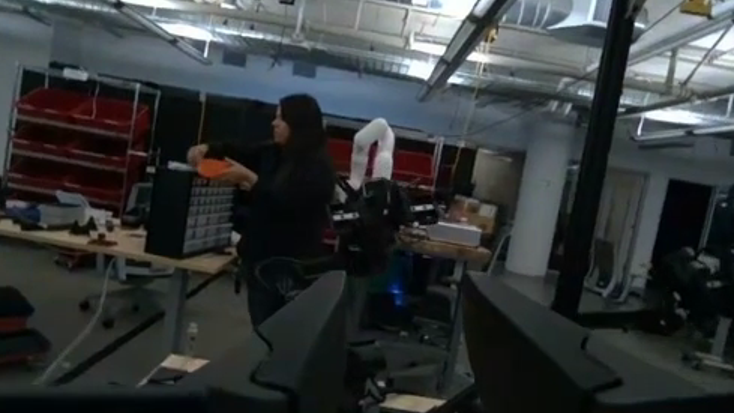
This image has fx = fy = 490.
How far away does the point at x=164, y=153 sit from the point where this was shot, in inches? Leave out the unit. 186.5
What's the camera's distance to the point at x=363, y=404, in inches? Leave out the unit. 35.5
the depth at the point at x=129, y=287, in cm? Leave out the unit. 361.7
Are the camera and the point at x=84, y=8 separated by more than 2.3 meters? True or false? true
